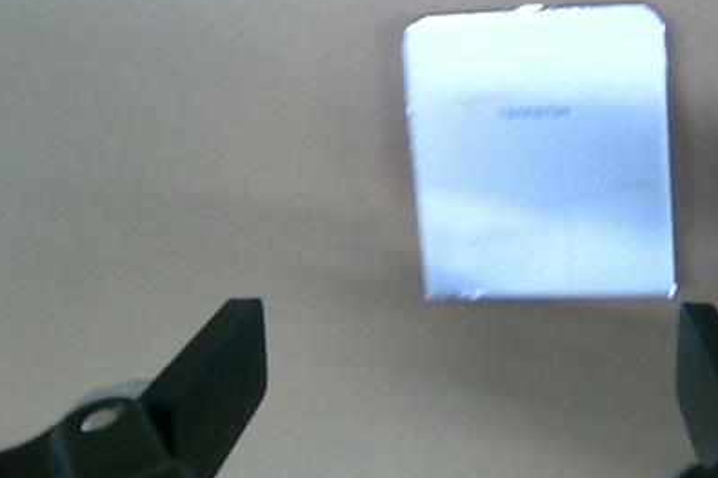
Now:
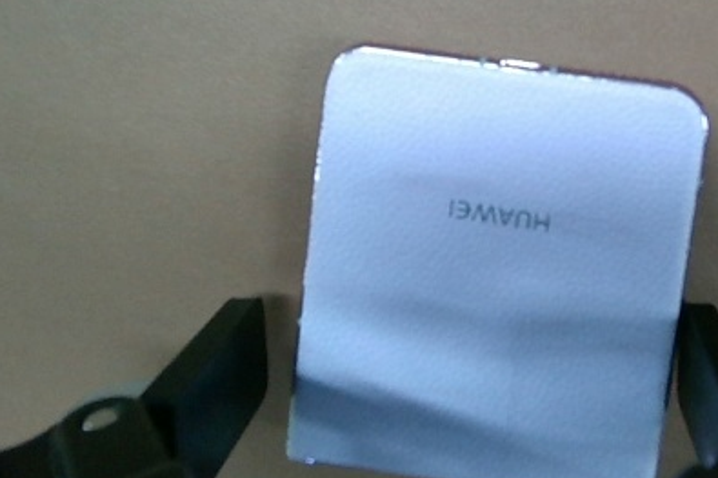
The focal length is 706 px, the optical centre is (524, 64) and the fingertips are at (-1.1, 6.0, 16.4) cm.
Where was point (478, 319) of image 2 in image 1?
[533, 185]
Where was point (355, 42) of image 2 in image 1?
[419, 14]
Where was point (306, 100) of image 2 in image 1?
[392, 59]
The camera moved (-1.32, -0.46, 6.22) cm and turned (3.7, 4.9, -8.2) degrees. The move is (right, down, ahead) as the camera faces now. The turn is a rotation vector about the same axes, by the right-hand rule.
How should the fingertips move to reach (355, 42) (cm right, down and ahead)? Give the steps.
Match in image 1: (419, 14)
Lens distortion: small
Without the rotation = (419, 14) rotated by (-3.7, -4.9, 8.2) degrees = (362, 40)
Parallax in x = 362 − 355 = 7 px, too small to triangulate
Depth by eye ≈ 15.3 cm
Right of the camera = (x − centre x) × depth / focal length = (355 − 524) × 15.3 / 706 = -3.7 cm
Down from the camera = (y − centre y) × depth / focal length = (42 − 64) × 15.3 / 706 = -0.5 cm
Offset = (right, down, depth) − fingertips = (-3.7, -0.5, 15.3) − (-1.1, 6.0, 16.4) = (-2.6, -6.5, -1.1) cm
If I closed now, would that point be between the fingertips? no
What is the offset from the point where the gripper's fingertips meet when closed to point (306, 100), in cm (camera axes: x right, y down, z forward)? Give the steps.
Match in image 1: (392, 59)
Lens distortion: small, but the shift is too small to rely on once the turn is undone
Depth by eye ≈ 15.3 cm
Right of the camera = (x − centre x) × depth / focal length = (306 − 524) × 15.3 / 706 = -4.7 cm
Down from the camera = (y − centre y) × depth / focal length = (100 − 64) × 15.3 / 706 = 0.8 cm
Offset = (right, down, depth) − fingertips = (-4.7, 0.8, 15.3) − (-1.1, 6.0, 16.4) = (-3.6, -5.2, -1.1) cm
If I closed now, would that point be between the fingertips? no
